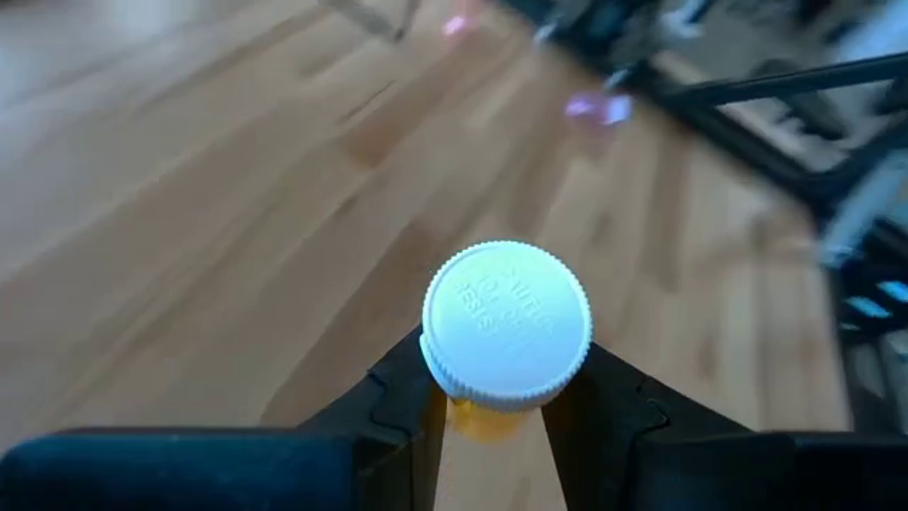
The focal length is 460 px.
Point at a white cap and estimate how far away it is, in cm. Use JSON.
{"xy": [507, 337], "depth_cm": 7.2}
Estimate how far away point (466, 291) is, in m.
0.077
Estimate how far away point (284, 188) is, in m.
0.306
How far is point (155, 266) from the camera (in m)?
0.246
